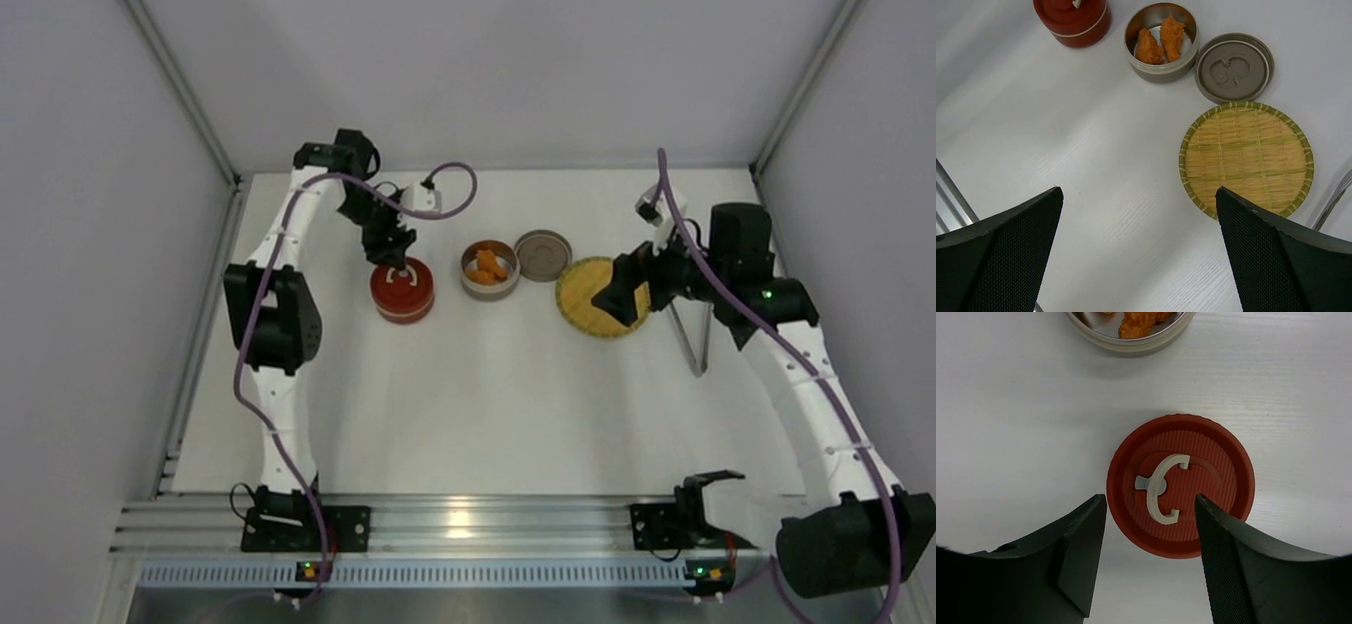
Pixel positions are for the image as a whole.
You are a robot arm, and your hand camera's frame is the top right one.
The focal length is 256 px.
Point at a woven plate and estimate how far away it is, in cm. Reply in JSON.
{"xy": [1247, 159], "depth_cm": 36.3}
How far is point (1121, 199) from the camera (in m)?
0.389
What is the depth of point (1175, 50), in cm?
39.9
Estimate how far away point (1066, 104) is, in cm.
43.8
